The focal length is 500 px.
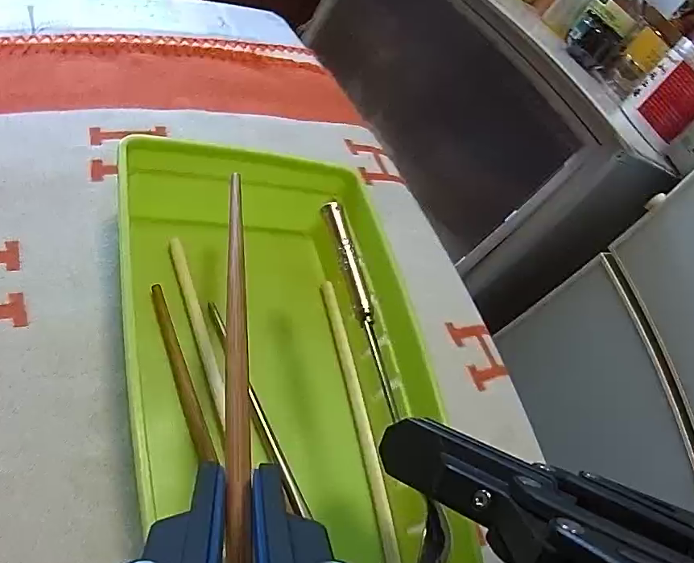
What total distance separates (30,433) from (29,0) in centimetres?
36.5

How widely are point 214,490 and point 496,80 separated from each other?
2.126ft

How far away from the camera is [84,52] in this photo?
0.281 m

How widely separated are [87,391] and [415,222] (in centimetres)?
23.7

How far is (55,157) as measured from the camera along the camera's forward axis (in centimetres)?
22.0

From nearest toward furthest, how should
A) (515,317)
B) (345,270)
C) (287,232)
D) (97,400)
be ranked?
(97,400) < (345,270) < (287,232) < (515,317)

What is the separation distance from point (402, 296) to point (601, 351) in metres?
0.443

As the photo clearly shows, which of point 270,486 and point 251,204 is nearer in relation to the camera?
point 270,486

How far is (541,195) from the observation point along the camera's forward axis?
583 millimetres

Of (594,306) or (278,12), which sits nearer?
(594,306)

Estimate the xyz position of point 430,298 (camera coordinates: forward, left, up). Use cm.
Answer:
(29.7, -5.1, -1.0)

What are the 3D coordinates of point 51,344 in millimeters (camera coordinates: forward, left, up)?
(169, 116, -23)

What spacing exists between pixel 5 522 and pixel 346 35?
0.880m

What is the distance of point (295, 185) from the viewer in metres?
0.243

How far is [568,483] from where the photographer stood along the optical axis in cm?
13.8

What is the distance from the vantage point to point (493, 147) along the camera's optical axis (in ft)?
2.079

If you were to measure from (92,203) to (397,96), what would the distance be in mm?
629

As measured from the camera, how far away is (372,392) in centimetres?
21.9

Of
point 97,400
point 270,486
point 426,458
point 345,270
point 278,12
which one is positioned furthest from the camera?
point 278,12

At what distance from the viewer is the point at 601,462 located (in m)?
0.527

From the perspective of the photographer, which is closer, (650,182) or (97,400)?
(97,400)

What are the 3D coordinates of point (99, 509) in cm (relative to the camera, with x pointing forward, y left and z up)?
(14.5, 8.5, -8.0)

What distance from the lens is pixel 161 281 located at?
208 mm
